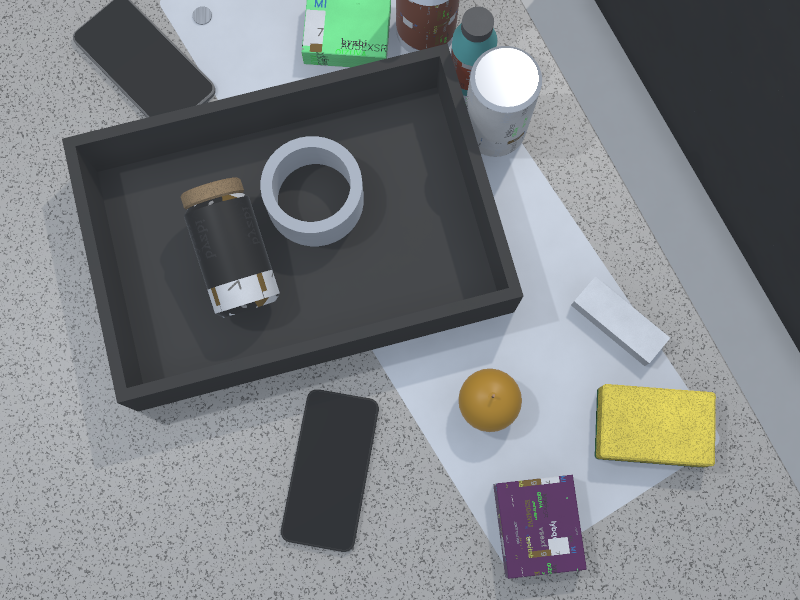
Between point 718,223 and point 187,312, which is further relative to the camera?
point 718,223

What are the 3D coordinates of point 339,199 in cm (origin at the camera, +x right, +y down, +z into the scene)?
(-6.1, -10.2, 101.2)

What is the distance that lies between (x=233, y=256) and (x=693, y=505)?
1.621 feet

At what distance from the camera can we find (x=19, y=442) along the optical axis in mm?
962

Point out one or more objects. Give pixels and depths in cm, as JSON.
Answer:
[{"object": "box", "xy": [346, 32], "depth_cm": 102.3}]

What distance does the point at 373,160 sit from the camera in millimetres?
1021

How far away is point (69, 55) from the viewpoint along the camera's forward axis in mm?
1048

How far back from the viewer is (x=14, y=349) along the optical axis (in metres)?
0.98

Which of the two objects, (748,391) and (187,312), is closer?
(187,312)

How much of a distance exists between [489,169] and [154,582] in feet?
1.70

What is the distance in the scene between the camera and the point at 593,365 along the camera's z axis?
980 mm

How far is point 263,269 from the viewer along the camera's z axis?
93.8 cm

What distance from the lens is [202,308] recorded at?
0.99 m

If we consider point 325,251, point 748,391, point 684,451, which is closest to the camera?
point 684,451

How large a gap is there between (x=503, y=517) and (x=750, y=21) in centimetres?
80.8

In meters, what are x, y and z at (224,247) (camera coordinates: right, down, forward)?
(-0.162, -0.048, 0.923)

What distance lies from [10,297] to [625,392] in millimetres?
608

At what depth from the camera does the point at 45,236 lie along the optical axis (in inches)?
39.61
